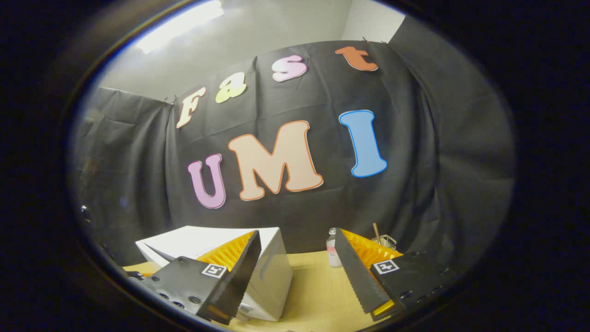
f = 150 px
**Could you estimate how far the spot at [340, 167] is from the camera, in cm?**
roughly 54.1 cm

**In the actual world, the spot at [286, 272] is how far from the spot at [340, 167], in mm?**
roughly 466 mm

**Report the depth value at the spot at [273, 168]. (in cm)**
roughly 57.9 cm

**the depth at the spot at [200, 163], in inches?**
roughly 27.0 in

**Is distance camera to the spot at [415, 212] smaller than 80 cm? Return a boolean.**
true

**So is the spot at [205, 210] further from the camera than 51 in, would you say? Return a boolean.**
false

